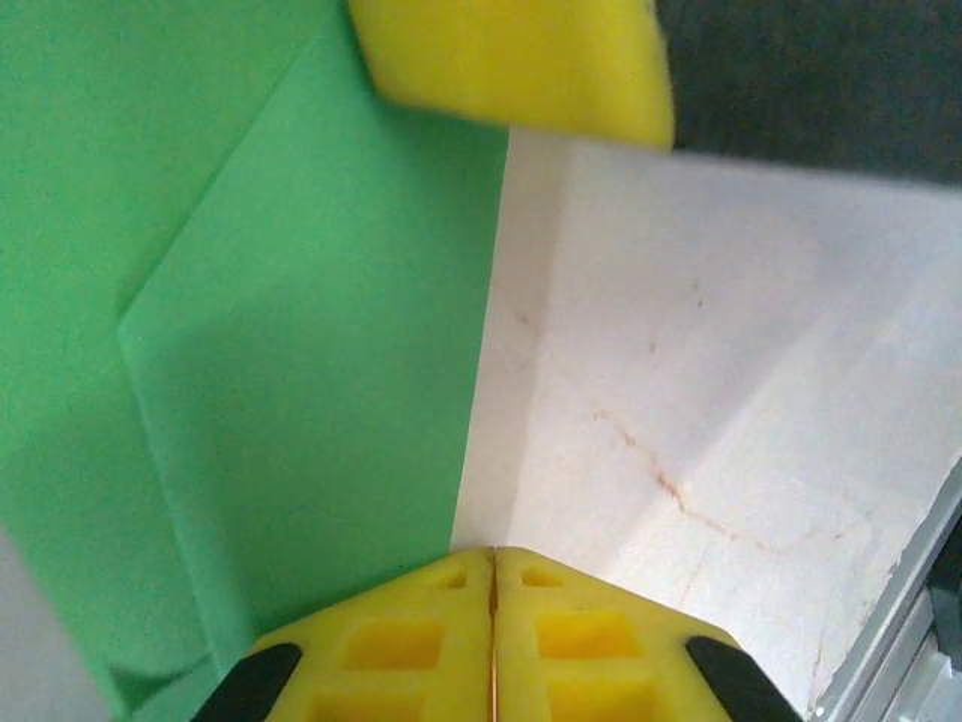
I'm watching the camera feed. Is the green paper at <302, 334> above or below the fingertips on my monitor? above
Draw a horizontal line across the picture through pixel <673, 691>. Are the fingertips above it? yes
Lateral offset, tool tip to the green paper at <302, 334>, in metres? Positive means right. -0.023
